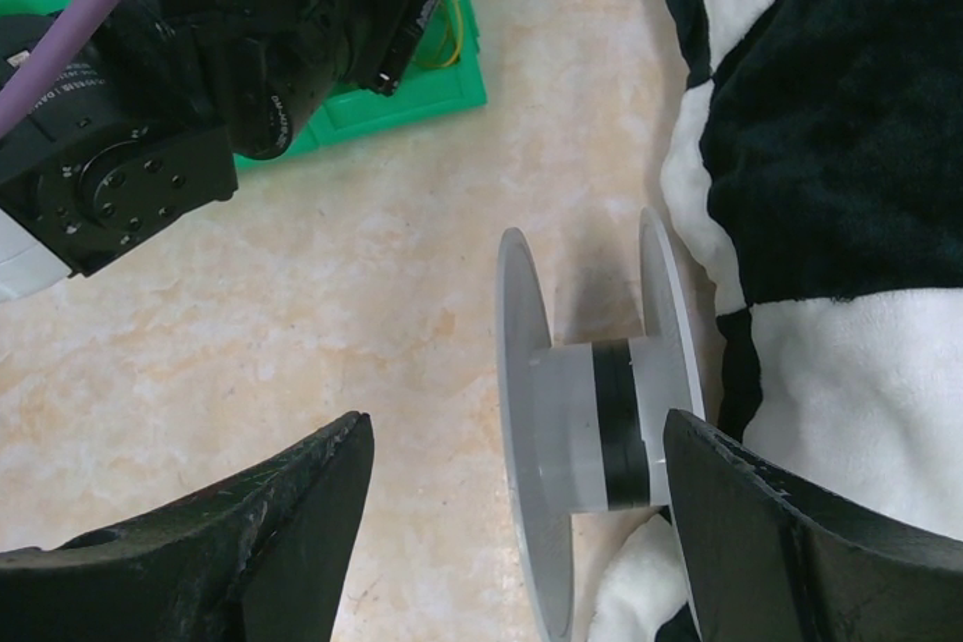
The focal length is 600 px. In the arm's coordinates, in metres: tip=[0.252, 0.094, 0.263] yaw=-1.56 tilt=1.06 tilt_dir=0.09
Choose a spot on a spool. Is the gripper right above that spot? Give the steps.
Spool: pixel (592, 396)
Where the gripper would land: (558, 432)
Offset right in the image: about 0.014 m
Offset up in the image: about 0.016 m
Image right, in the arm's axes = (cos(yaw), sin(yaw)) = (cos(-1.56), sin(-1.56)) = (0.011, -1.000)
Image up, in the arm's axes = (-sin(yaw), cos(yaw)) = (1.000, 0.011)
Move = offset right * image right + offset up * image up = 0.014 * (0.011, -1.000) + 0.016 * (1.000, 0.011) = (0.016, -0.014) m
New position = tip + move = (0.252, 0.094) + (0.016, -0.014) = (0.268, 0.080) m
Distance to move = sqrt(0.016^2 + (-0.014)^2) = 0.021 m
Lined up (within 0.02 m)? 0.021 >= 0.02, so no
